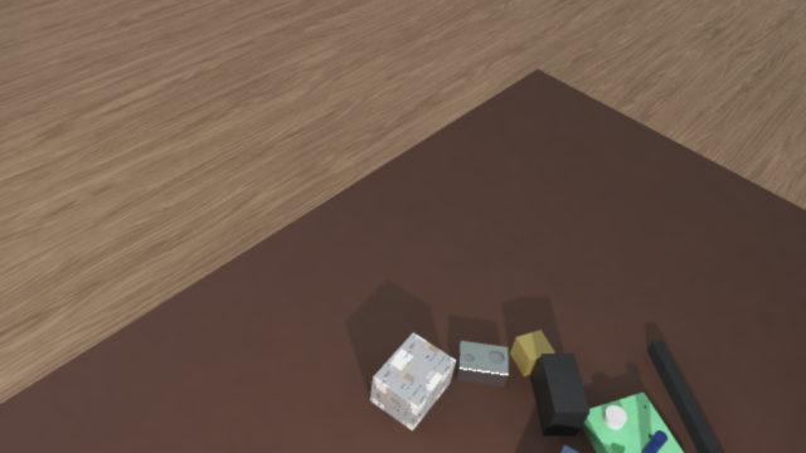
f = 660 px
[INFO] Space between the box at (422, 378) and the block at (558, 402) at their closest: 12.5cm
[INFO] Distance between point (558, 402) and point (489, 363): 12.0cm
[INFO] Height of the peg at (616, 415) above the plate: 1.3cm
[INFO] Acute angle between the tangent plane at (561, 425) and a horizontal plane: 90 degrees
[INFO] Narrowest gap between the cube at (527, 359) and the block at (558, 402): 0.7cm
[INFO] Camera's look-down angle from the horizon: 45 degrees
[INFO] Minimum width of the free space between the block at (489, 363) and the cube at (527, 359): 1.5cm
